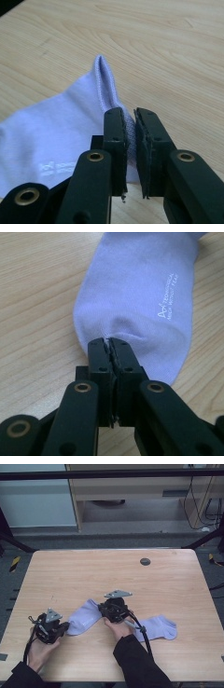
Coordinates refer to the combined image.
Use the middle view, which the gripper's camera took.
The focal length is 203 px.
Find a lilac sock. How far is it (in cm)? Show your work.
Pixel: (142, 292)
Opposite edges: (78, 293), (191, 308)
Size in pixels = √((191 - 78)² + (308 - 293)²) = 114 px
Real size ≈ 7.9 cm
Distance = focal length × real size / size in pixels = 203 × 7.9 / 114 = 14.1 cm
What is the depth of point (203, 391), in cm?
12.4
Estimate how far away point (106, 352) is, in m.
0.097
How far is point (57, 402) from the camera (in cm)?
12.1
